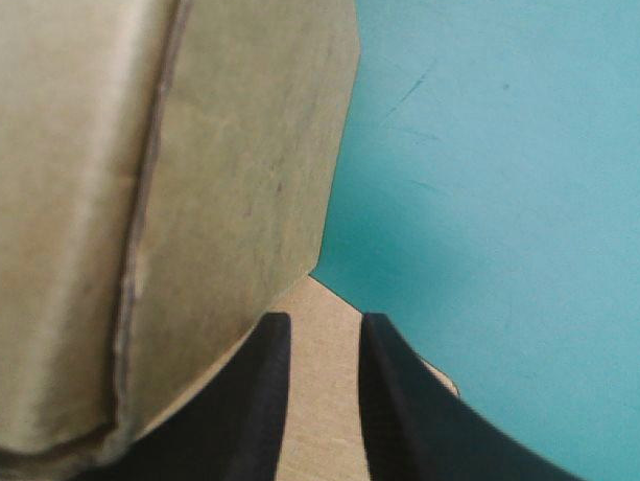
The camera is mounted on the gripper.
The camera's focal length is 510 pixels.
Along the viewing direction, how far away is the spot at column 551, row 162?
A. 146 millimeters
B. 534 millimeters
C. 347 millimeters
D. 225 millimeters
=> D.
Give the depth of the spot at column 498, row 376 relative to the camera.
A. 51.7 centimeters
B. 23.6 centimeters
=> B.
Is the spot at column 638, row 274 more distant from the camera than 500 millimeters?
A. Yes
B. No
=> B.
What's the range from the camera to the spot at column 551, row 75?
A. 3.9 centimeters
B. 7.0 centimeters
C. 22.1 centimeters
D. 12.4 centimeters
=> C.
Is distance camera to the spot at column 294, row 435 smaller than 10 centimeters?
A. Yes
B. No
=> B.
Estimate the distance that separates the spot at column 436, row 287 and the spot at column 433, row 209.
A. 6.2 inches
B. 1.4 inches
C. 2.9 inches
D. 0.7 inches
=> B.
